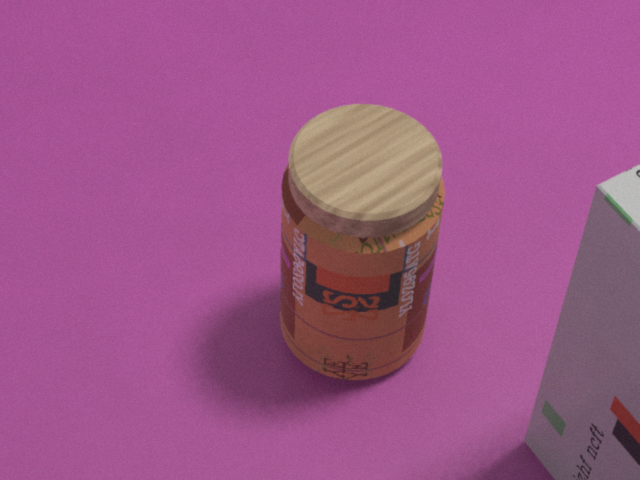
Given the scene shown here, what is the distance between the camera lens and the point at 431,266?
0.622 meters

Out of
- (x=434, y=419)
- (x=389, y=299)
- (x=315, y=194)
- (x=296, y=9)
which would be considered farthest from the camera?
(x=296, y=9)

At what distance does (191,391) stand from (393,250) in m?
0.134

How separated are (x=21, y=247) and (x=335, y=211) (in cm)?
20.6

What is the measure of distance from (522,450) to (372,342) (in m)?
0.085

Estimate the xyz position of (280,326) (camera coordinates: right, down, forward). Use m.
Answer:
(-0.019, 0.041, 0.681)

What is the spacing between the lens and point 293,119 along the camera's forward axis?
2.503ft

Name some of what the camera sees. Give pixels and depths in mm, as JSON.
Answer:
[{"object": "jar", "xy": [359, 239], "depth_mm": 580}]

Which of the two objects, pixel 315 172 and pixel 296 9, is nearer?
pixel 315 172

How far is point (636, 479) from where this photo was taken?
568 mm

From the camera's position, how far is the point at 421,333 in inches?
26.11

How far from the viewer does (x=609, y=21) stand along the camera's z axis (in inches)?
32.14

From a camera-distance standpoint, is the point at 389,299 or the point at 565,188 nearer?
the point at 389,299

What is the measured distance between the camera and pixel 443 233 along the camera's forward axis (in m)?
0.719

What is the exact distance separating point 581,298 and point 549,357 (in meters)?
0.051

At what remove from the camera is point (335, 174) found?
58.0cm

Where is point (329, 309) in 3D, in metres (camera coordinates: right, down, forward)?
(0.004, 0.030, 0.616)

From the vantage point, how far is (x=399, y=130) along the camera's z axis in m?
0.595
